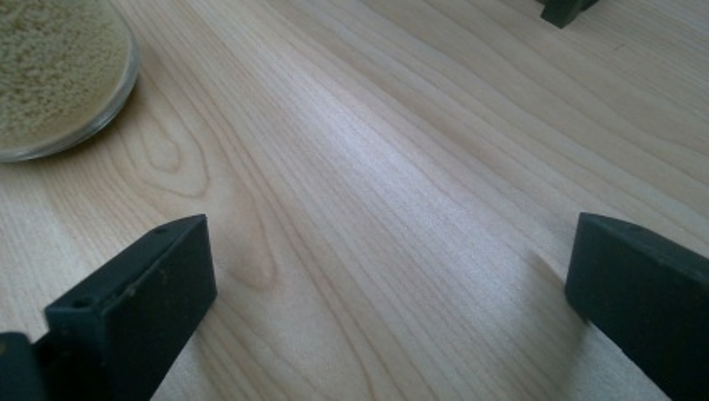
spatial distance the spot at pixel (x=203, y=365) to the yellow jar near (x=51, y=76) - 10 cm.
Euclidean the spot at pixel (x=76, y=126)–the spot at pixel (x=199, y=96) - 4 cm.
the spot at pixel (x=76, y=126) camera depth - 12 cm.
